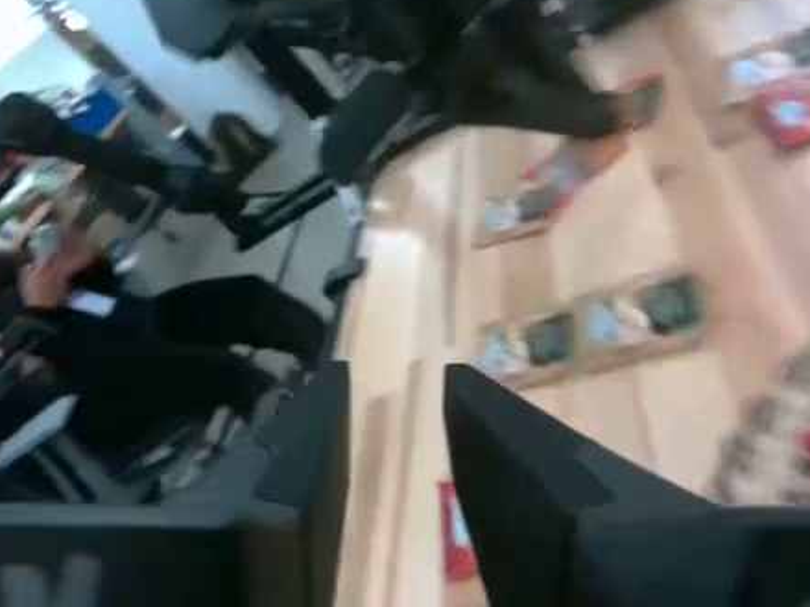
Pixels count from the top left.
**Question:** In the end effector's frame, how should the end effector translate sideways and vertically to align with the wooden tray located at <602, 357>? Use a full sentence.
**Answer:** To line the gripper up with the wooden tray located at <602, 357> in its own frame, it should move 6.2 in to the right and 5.0 in down.

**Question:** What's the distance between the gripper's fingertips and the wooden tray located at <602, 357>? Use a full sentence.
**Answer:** The separation between the fingertips and the wooden tray located at <602, 357> measures 12.5 in.

